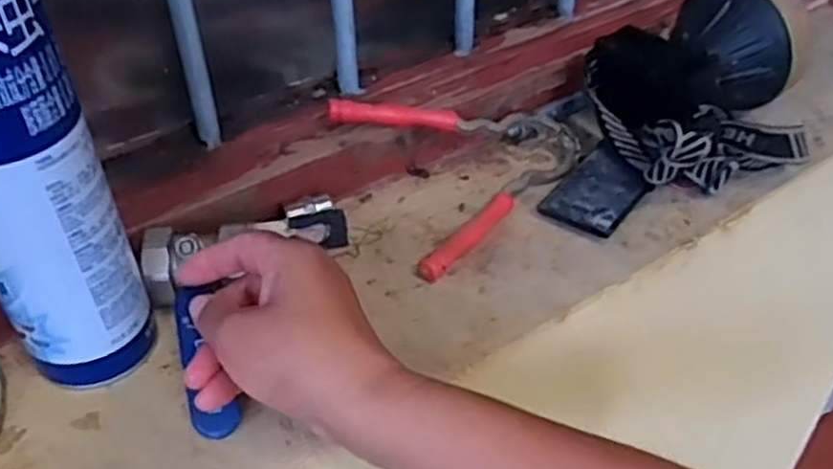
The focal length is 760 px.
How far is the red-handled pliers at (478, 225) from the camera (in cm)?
51.2
